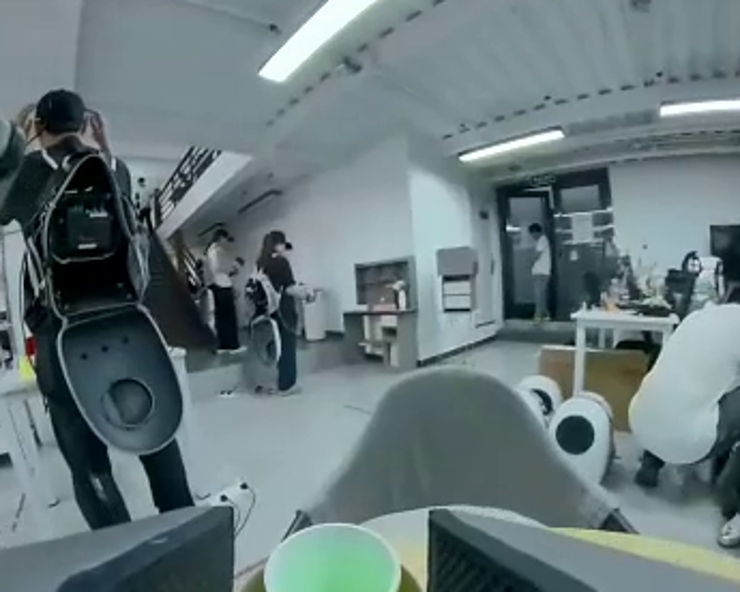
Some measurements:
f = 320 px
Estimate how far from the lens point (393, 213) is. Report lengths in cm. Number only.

400.5

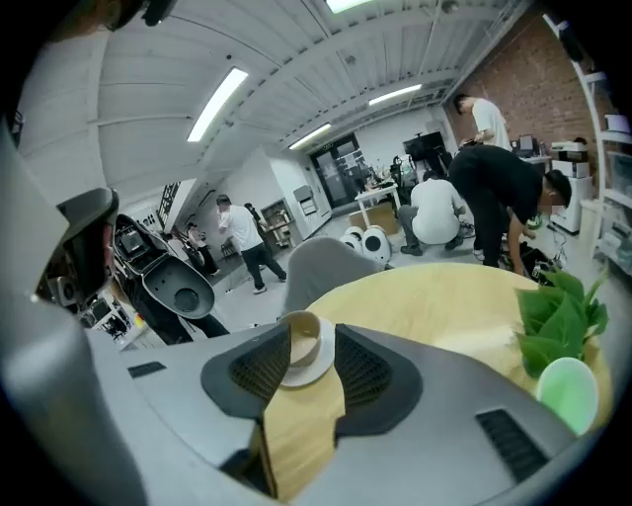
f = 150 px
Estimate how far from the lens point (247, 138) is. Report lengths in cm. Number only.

280.4

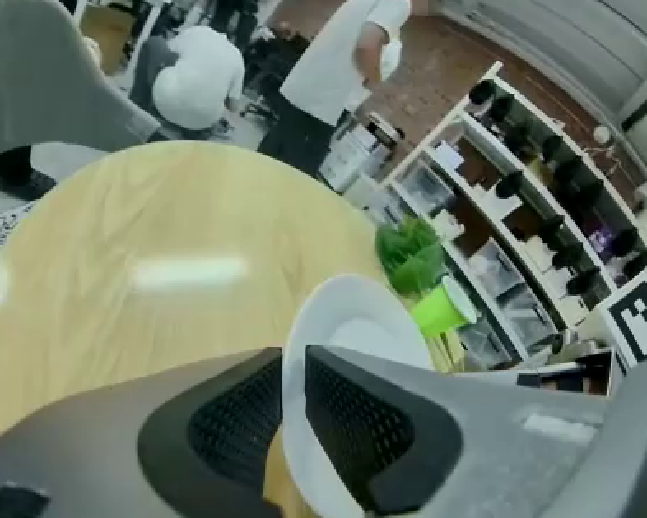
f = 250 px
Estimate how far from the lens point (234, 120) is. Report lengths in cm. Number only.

223.7

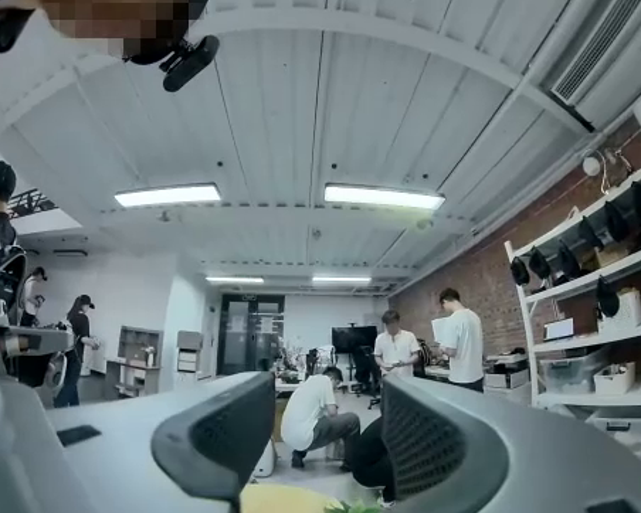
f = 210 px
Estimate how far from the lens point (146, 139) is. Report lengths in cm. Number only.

164.6

